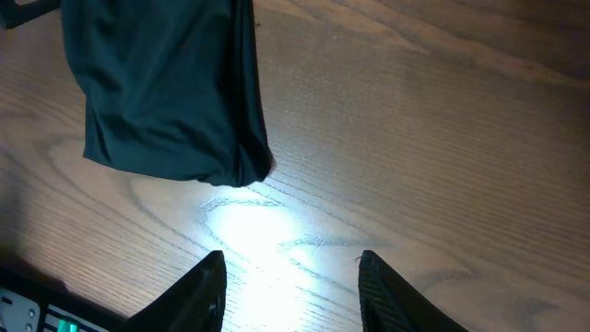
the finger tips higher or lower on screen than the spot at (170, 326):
higher
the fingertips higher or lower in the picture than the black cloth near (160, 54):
lower
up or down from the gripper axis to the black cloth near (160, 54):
up
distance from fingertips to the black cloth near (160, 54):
29.2 cm
